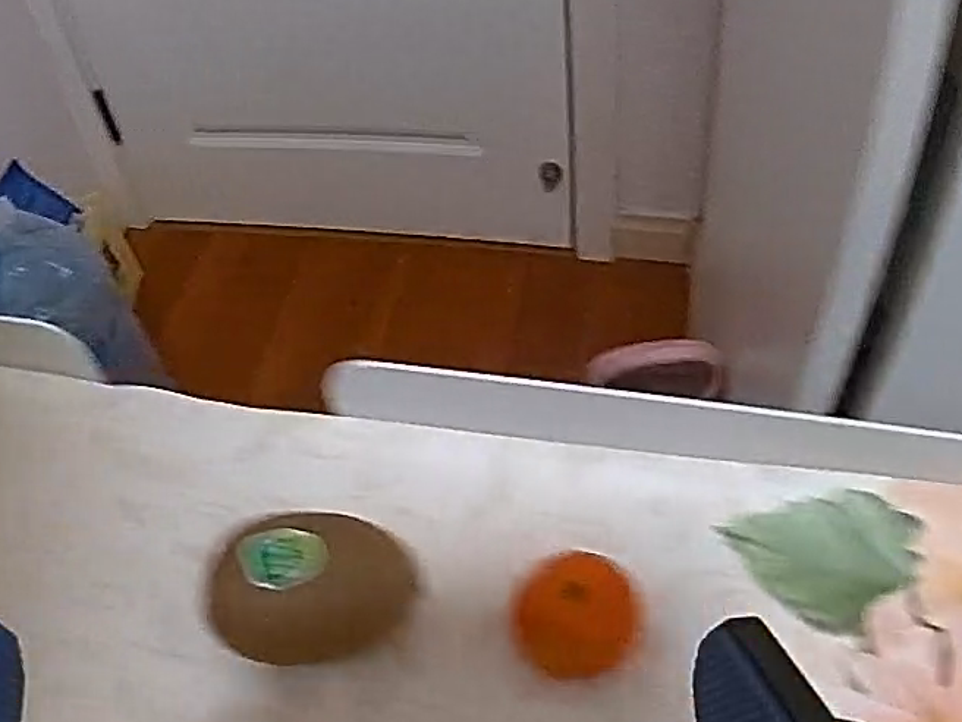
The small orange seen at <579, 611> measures 37 millimeters across.
